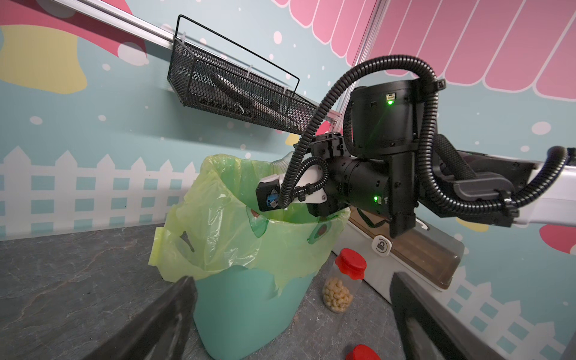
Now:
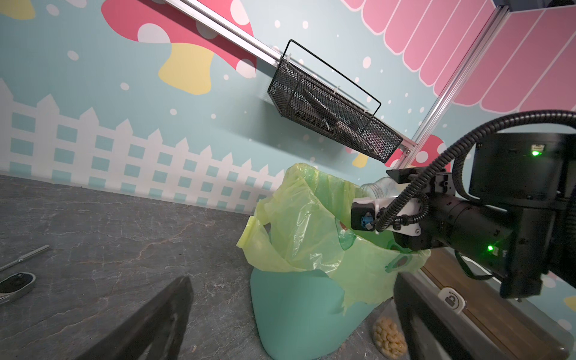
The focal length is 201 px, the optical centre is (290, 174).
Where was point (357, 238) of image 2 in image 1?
[270, 222]
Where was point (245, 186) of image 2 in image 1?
[171, 190]
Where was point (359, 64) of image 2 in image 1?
[270, 39]
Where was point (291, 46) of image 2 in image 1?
[183, 23]
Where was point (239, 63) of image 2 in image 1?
[121, 48]
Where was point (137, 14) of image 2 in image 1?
out of view
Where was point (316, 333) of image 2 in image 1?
[259, 322]
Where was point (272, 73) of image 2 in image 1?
[168, 57]
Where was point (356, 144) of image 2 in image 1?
[278, 124]
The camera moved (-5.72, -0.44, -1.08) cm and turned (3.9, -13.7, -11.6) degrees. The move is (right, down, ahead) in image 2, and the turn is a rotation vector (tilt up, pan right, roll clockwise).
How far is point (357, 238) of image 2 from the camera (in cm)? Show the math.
Same point in image 1: (270, 222)
Lens distortion: small
Without the rotation = (270, 222) rotated by (-3.9, 13.7, 11.6) degrees = (307, 236)
Parallax in x = 307 − 357 = -50 px
Pixels from centre = 307 − 290 = 17 px
Depth = (focal length × move right − pixels from centre × move ahead) / parallax = (201 × (-5.72) − 17 × (-1.08)) / (-50) = (-1149.72 − (-18.36)) / (-50) = -1131.36 / (-50) = 22.6 cm
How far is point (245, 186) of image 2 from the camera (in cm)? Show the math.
Same point in image 1: (171, 190)
Lens distortion: small
Without the rotation = (171, 190) rotated by (-3.9, 13.7, 11.6) degrees = (226, 184)
Parallax in x = 226 − 245 = -19 px
Pixels from centre = 226 − 290 = -64 px
Depth = (focal length × move right − pixels from centre × move ahead) / parallax = (201 × (-5.72) − (-64) × (-1.08)) / (-19) = (-1149.72 − 69.12) / (-19) = -1218.84 / (-19) = 64.1 cm
